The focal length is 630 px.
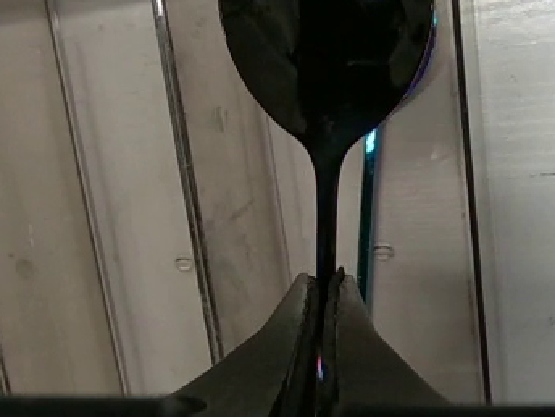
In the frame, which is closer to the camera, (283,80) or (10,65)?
(283,80)

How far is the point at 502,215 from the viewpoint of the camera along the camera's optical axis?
0.680ft

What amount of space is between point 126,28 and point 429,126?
118 millimetres

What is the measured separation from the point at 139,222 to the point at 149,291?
29mm

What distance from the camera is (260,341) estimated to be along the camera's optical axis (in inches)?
3.97

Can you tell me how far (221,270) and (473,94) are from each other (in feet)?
0.325

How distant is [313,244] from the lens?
232 mm

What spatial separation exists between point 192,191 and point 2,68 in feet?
0.420

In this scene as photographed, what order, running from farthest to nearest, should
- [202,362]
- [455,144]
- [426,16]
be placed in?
[202,362], [455,144], [426,16]

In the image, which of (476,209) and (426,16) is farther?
(476,209)

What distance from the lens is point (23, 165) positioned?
0.891 ft

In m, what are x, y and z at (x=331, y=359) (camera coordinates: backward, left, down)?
(-0.093, -0.008, 0.022)

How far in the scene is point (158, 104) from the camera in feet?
0.800

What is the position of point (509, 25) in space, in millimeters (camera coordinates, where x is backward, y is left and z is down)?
(-195, -74, -59)

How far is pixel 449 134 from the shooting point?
0.208m

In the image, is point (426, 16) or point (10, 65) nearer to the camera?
point (426, 16)

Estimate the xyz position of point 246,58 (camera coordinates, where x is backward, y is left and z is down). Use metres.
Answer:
(-0.129, 0.006, -0.030)

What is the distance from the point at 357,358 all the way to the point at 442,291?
135mm

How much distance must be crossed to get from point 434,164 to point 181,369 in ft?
0.439

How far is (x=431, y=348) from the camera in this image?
225mm

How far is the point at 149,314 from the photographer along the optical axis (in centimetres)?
26.4

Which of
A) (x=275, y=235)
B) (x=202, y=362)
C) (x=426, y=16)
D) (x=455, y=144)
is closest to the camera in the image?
(x=426, y=16)

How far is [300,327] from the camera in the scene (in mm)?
107
